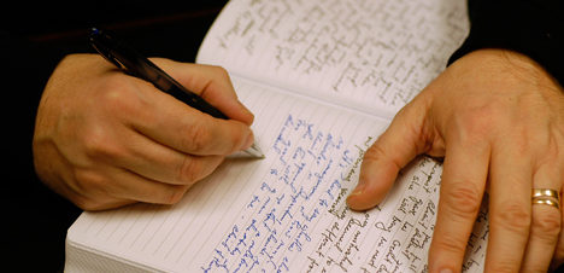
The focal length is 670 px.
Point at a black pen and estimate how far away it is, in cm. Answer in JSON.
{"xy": [153, 75], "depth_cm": 39.1}
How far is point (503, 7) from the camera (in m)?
0.476
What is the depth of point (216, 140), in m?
0.402
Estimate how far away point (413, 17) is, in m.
0.557
